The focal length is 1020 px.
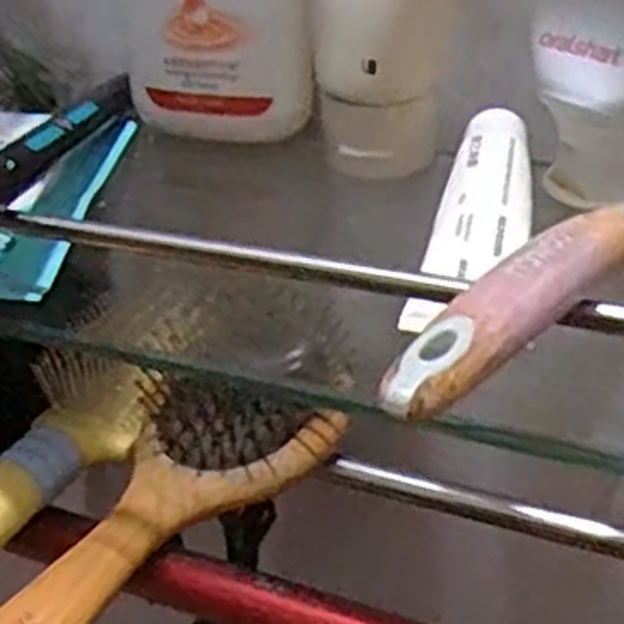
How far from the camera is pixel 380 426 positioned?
1.228 ft

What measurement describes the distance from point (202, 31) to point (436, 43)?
70 mm

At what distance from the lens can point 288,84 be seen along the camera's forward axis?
1.020 feet

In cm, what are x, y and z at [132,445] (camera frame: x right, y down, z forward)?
(-6.0, 4.4, 33.5)

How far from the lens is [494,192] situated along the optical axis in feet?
0.859

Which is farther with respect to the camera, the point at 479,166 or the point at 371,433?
the point at 371,433

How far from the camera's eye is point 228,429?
31.4cm

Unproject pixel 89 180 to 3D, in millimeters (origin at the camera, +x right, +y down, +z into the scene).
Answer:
(-67, -40, 307)

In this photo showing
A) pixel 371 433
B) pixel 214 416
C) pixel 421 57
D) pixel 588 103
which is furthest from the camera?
pixel 371 433

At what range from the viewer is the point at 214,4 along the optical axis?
0.306 metres

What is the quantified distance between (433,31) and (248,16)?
56 millimetres

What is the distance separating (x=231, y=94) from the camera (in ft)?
1.043

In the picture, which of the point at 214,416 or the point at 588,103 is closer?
the point at 588,103

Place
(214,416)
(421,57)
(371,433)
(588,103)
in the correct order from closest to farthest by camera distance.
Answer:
(588,103)
(421,57)
(214,416)
(371,433)

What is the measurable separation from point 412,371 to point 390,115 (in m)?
0.156

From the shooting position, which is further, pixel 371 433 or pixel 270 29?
pixel 371 433

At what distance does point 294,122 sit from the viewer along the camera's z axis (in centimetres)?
32.1

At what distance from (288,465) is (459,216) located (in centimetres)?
10.4

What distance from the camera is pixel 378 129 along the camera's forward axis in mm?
296

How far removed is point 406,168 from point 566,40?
0.060 m

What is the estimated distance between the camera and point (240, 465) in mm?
313

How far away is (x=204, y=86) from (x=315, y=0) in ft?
0.154

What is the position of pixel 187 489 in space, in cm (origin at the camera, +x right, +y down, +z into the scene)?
(-3.8, 5.4, 30.5)
